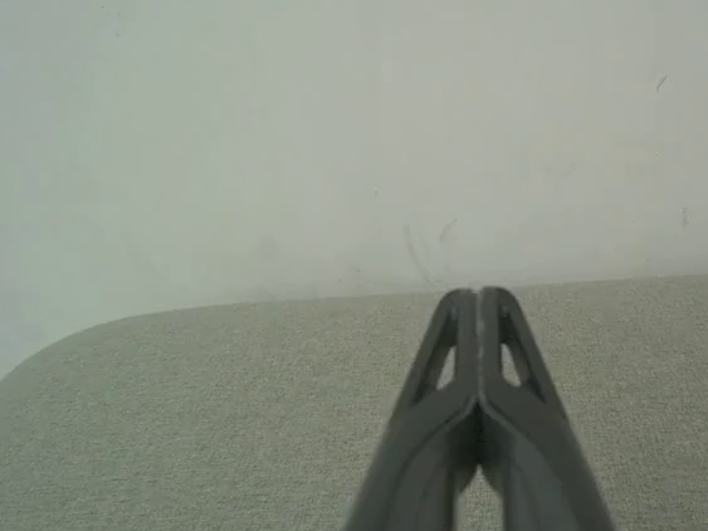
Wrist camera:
Prompt: Work out how far the spot at pixel (265, 176) is from the camera's viewpoint. Measure in inches. Leave out the unit.
Response: 23.3

Prompt: Between the spot at pixel (606, 117) and the spot at pixel (143, 212), what's closest to the camera?
Response: spot at pixel (606, 117)

Prompt: Tell me whether the spot at pixel (191, 193) is closer to the camera than the spot at pixel (664, 78). Reply YES or NO.
Response: NO.

Prompt: Depth to the spot at pixel (52, 103), please. Measure in inches. Leave out the unit.
Response: 23.2

Prompt: How far does the spot at pixel (249, 115) lie from the point of view of this shot? Measure in inches. Leave out the unit.
Response: 22.1

